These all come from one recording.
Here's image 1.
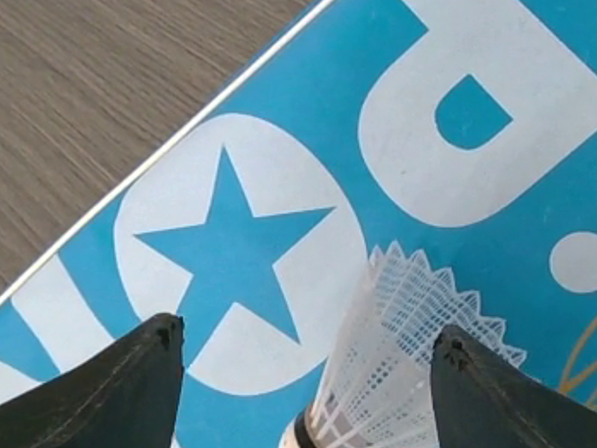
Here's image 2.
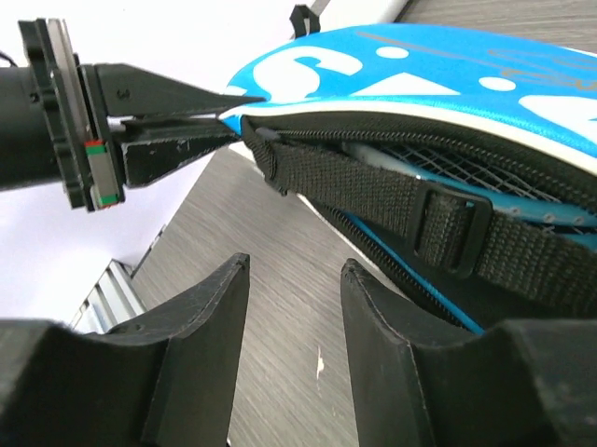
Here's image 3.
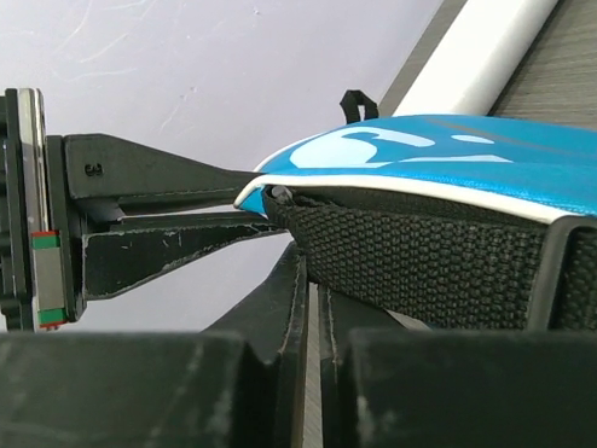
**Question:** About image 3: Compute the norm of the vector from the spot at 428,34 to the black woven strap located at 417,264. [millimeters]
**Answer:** 521

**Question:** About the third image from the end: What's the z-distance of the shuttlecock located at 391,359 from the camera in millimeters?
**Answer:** 197

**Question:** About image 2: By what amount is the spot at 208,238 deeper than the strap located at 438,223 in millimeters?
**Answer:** 331

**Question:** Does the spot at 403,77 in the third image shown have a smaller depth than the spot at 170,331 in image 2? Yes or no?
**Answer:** no

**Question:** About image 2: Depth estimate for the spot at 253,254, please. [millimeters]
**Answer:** 373

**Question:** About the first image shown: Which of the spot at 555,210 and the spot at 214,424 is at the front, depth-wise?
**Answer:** spot at 555,210

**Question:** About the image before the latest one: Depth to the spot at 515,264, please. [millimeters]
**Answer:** 93

